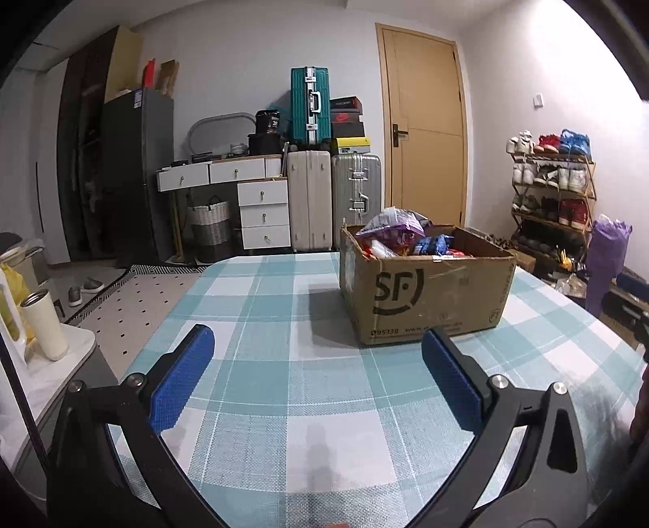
**Question:** The spot at pixel (x=239, y=76): less than 0.67 m from camera?
[A] Yes [B] No
**Answer:** [B] No

**Question:** Given the spot at pixel (x=140, y=230) and the spot at pixel (x=396, y=354), return the one farther from the camera.
[A] the spot at pixel (x=396, y=354) [B] the spot at pixel (x=140, y=230)
**Answer:** [B] the spot at pixel (x=140, y=230)

**Question:** I want to know how far the spot at pixel (x=140, y=230) is from the spot at pixel (x=240, y=454).
[A] 1.37 m [B] 0.97 m [C] 1.93 m
**Answer:** [C] 1.93 m

**Question:** Which is farther out, the spot at pixel (x=146, y=302) or the spot at pixel (x=400, y=180)?
[A] the spot at pixel (x=146, y=302) [B] the spot at pixel (x=400, y=180)
**Answer:** [B] the spot at pixel (x=400, y=180)

**Question:** From the camera, how far is the spot at pixel (x=240, y=454)?
[A] 0.05 m [B] 0.21 m [C] 0.09 m [D] 0.13 m
**Answer:** [D] 0.13 m

**Question:** How long would a straight line from the spot at pixel (x=396, y=354) to the spot at pixel (x=460, y=156) be?
[A] 5.05 m [B] 1.37 m [C] 0.71 m [D] 2.63 m
**Answer:** [D] 2.63 m

**Question:** How far is the spot at pixel (x=460, y=156) from me, looking through this camera?
[A] 3.28 m [B] 1.40 m [C] 2.14 m
**Answer:** [C] 2.14 m

